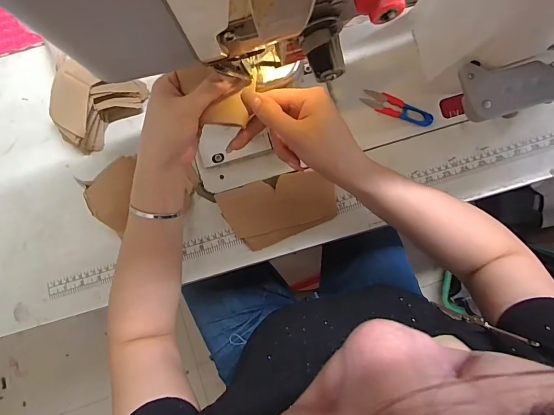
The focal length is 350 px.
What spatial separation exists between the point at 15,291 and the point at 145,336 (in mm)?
268

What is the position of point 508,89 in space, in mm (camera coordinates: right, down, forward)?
(266, -136, 408)

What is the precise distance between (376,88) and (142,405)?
1.557ft

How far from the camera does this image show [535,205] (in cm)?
101.8

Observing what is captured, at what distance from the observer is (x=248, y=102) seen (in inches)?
12.94

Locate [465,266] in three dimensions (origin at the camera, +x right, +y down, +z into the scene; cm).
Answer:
(21.2, 6.6, 39.9)

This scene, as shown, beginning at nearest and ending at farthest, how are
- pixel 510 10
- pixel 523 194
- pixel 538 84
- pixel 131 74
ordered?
pixel 131 74, pixel 510 10, pixel 538 84, pixel 523 194

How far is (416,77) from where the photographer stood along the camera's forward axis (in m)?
0.499

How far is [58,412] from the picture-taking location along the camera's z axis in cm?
128.8

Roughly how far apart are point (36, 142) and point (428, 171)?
0.580m

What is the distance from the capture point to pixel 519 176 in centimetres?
48.8

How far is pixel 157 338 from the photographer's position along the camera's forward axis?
14.91 inches

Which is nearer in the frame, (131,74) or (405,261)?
(131,74)

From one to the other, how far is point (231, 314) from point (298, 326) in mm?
295

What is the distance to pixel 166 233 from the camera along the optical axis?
0.383 metres

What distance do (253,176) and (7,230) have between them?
0.366 m

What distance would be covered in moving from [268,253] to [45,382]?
1.281m

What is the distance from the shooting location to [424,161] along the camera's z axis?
0.500 meters

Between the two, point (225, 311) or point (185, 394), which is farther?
point (225, 311)

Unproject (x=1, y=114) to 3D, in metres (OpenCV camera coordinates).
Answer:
(-0.428, -0.144, 0.551)

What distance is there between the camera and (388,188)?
13.64 inches

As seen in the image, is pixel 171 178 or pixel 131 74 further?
pixel 171 178

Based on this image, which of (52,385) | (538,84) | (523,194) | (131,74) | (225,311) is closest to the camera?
(131,74)
